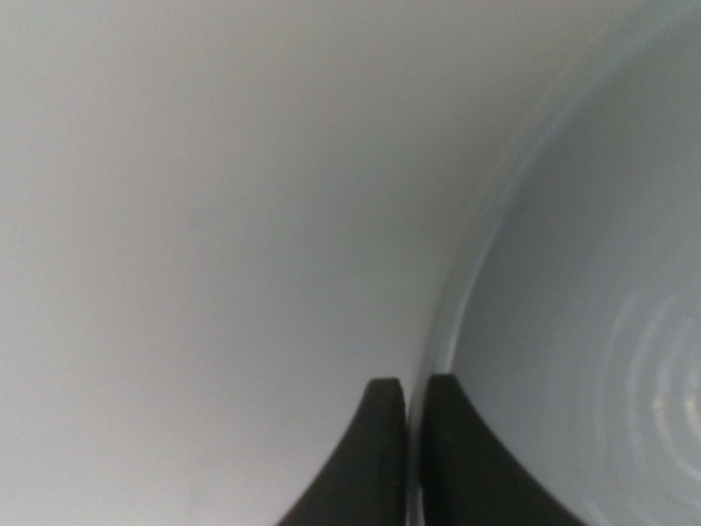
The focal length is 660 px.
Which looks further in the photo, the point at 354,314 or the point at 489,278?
the point at 354,314

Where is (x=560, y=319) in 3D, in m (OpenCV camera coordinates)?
(0.041, 0.011, 0.126)

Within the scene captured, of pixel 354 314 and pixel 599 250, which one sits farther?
pixel 354 314

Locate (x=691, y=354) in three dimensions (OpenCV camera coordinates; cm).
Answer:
(7.0, 1.9, 13.1)

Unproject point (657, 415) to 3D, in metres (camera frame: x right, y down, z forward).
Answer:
(0.064, 0.032, 0.133)

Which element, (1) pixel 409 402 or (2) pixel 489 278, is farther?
(1) pixel 409 402

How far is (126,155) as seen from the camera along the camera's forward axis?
0.14 m

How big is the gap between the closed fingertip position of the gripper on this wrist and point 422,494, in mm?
17

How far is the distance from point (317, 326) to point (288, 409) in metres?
0.02

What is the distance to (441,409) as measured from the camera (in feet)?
0.33

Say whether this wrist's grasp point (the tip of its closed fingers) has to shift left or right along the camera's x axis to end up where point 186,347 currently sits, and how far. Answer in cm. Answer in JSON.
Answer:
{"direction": "left", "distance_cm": 5.0}

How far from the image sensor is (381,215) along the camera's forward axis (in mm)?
143

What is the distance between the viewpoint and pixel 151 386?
154mm

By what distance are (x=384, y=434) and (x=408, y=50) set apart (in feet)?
0.26

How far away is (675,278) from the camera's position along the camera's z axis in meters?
0.13

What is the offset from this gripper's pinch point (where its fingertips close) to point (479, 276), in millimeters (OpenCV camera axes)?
(12, -26, 11)

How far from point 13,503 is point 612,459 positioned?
137mm

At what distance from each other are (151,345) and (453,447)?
0.281ft

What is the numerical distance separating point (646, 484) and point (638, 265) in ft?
0.16

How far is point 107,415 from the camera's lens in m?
0.16

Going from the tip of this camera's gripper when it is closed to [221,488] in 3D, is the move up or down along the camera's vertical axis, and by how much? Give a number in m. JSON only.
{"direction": "down", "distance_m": 0.025}

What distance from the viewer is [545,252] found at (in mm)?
122

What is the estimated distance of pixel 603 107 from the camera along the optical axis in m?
0.12

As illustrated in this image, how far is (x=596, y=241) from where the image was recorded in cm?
12.3

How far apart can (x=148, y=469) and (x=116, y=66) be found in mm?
91
